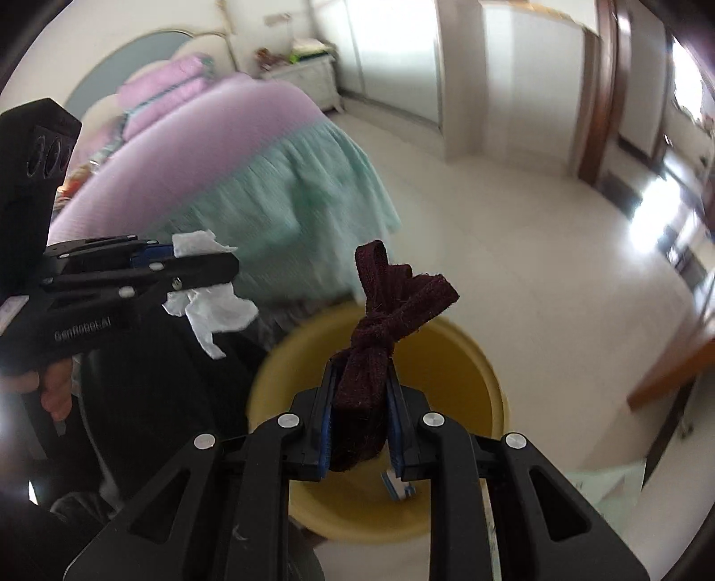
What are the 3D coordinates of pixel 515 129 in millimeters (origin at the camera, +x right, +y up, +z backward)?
(636, 682, -799)

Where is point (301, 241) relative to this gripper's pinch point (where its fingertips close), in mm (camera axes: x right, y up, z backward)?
(-62, 103, -172)

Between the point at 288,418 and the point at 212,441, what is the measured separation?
2.4 centimetres

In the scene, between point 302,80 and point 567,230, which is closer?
point 567,230

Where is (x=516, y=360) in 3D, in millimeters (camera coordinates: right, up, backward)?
(361, -135, -533)

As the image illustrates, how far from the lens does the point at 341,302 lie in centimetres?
43.6

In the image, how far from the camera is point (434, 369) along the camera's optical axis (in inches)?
15.72

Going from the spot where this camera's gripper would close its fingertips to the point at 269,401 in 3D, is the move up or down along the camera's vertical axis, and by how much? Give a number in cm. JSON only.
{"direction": "down", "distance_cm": 8.7}

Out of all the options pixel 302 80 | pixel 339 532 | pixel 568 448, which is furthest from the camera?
pixel 302 80

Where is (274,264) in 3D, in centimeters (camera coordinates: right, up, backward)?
(-9.8, 4.3, -31.8)

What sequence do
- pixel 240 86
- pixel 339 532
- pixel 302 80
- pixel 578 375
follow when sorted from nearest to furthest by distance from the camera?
pixel 339 532, pixel 240 86, pixel 578 375, pixel 302 80

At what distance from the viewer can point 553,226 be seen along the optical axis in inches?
28.65

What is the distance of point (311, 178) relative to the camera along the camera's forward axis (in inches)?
10.02

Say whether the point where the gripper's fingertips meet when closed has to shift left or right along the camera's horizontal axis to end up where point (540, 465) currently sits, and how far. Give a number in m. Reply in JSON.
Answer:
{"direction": "right", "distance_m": 0.046}

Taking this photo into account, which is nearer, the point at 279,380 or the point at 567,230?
the point at 279,380

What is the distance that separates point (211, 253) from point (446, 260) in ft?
2.248

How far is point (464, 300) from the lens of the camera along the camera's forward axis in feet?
2.117

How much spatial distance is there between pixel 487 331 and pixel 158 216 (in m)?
0.644

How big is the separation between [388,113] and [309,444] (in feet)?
4.987

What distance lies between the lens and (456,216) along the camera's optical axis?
81.7 centimetres

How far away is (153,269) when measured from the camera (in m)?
0.098

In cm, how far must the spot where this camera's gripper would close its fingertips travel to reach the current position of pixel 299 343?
22.9

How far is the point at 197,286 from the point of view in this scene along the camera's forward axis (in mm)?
118

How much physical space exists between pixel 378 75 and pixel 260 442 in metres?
1.527

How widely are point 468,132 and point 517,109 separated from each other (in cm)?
25.3

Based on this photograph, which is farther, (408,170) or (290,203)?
(408,170)

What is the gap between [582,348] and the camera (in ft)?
1.641
